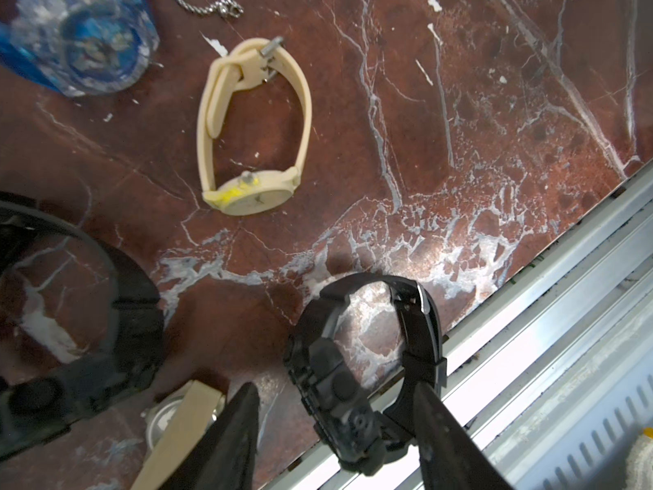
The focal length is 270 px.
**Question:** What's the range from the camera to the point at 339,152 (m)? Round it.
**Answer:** Roughly 0.14 m.

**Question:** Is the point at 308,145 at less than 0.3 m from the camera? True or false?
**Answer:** true

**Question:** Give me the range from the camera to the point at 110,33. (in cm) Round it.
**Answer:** It's about 10 cm away.

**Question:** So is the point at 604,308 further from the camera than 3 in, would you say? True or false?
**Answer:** true

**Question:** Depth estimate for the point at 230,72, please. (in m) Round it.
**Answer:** 0.12 m.

